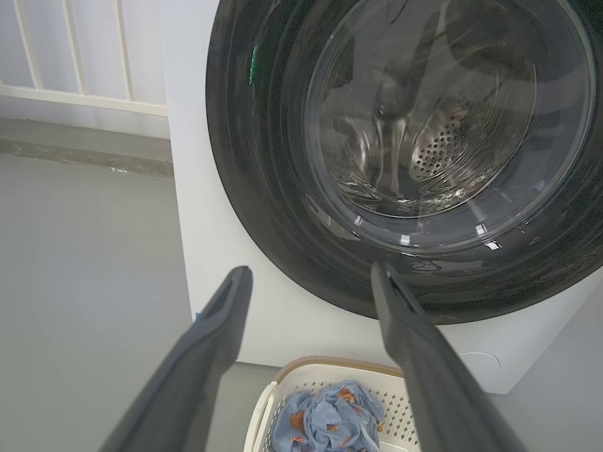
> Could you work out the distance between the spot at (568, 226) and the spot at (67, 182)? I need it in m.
1.287 metres
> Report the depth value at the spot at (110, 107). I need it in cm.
112.0 centimetres
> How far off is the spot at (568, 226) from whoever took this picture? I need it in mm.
310 millimetres
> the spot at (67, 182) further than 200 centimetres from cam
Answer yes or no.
No
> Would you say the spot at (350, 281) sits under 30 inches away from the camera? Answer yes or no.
Yes
